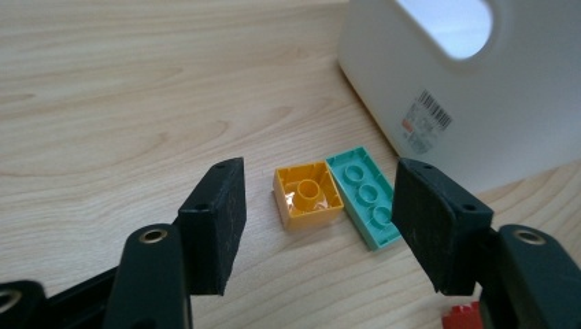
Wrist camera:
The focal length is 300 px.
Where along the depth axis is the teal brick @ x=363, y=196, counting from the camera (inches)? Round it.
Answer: 7in
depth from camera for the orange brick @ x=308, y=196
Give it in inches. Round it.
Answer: 7in
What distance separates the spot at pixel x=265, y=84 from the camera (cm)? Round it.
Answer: 24cm
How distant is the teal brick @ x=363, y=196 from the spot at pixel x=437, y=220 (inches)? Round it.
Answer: 4in
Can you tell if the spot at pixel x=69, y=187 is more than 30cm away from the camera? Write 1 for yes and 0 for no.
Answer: 0
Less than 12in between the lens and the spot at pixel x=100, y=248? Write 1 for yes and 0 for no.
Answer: 1
